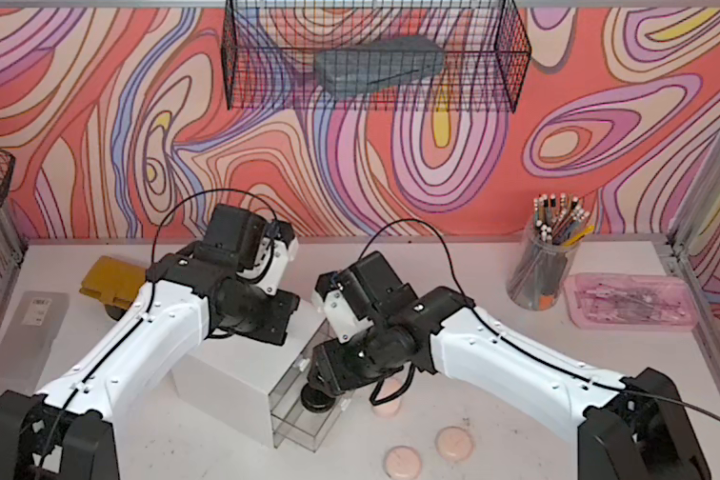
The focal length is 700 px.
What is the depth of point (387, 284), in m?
0.755
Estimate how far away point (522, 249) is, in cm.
107.6
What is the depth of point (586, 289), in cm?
113.7
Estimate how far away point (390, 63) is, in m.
0.900
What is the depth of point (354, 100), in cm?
107.3
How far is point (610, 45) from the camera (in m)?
1.004
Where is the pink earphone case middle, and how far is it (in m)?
(455, 443), 0.956 m
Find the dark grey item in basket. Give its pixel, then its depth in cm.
(393, 58), 89.5 cm
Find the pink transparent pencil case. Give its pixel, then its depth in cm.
(604, 301), 113.6 cm
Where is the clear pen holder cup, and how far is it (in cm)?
(543, 269), 108.4 cm
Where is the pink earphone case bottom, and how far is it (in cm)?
(402, 463), 94.2 cm
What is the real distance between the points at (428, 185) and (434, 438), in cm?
44.3
